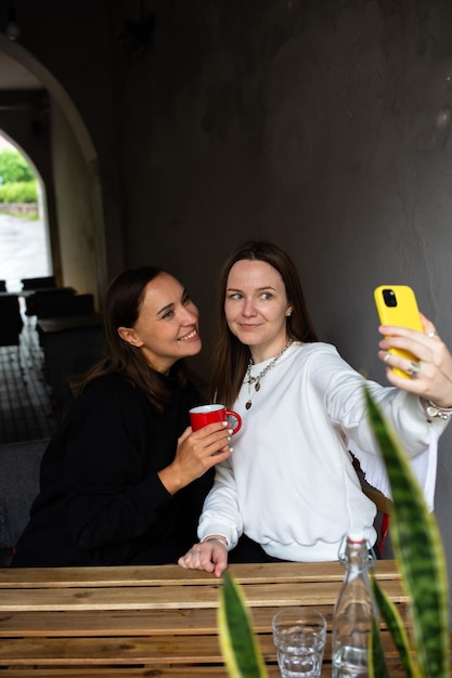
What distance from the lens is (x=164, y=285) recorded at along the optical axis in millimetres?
2107

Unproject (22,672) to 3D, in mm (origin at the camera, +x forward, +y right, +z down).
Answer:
(1256, -361, 590)

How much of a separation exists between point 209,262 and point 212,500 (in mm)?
3228

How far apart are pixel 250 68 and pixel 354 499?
9.20ft

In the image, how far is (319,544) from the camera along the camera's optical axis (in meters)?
1.86

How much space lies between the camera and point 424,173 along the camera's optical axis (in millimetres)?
2299

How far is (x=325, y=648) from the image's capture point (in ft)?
4.18

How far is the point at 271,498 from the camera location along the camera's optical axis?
1.91m

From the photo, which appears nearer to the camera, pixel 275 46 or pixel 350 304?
pixel 350 304

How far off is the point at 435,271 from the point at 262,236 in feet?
5.85

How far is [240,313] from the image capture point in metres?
2.01

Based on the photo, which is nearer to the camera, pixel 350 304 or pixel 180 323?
pixel 180 323

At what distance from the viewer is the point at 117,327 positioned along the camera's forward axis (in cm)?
212

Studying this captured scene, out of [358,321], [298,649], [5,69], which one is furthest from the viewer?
[5,69]

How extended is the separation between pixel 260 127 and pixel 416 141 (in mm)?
1649

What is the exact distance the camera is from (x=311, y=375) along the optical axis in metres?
1.89

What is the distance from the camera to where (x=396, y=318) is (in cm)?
122

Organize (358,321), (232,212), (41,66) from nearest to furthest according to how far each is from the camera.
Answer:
(358,321) < (232,212) < (41,66)

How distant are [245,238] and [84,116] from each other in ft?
13.2

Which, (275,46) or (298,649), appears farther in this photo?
(275,46)

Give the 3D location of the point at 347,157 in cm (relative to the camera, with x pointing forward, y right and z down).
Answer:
(283, 48, -72)

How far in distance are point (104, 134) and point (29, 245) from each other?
12953mm

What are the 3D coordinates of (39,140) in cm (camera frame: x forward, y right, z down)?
(1372, -361, -385)
